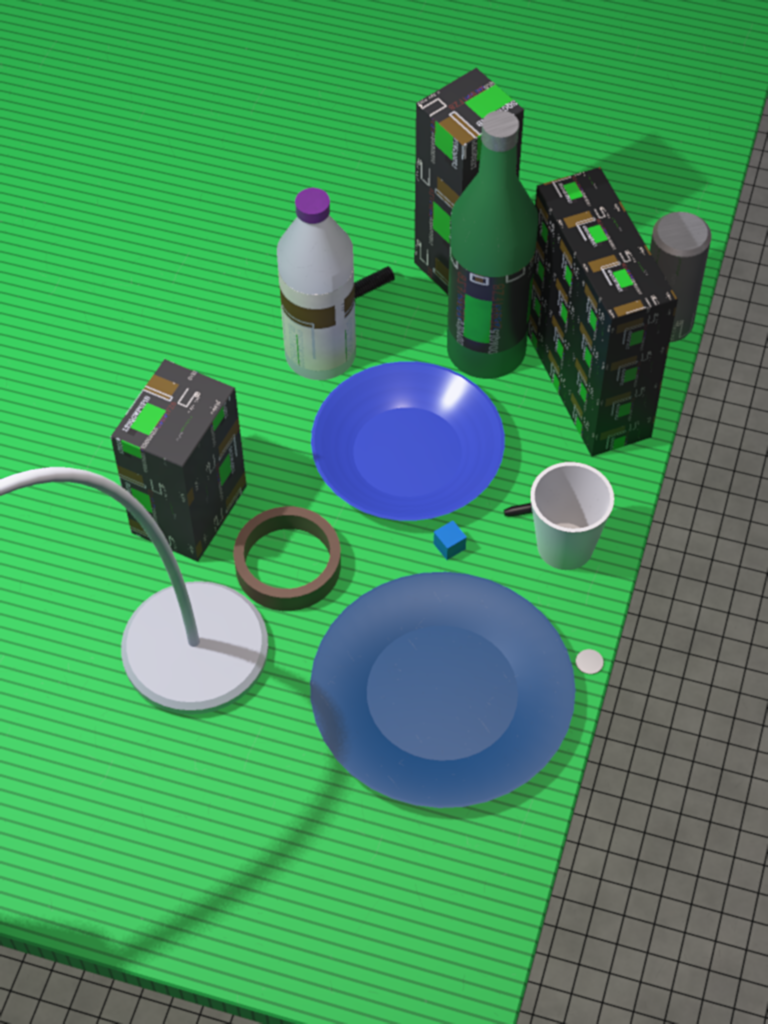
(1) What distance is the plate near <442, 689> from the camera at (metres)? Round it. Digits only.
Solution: 1.7
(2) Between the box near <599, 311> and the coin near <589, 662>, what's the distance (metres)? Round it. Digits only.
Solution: 0.3
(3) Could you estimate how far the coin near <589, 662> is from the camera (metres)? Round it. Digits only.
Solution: 1.7
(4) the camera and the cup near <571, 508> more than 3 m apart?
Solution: No.
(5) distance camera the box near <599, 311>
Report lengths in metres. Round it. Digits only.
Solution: 1.7
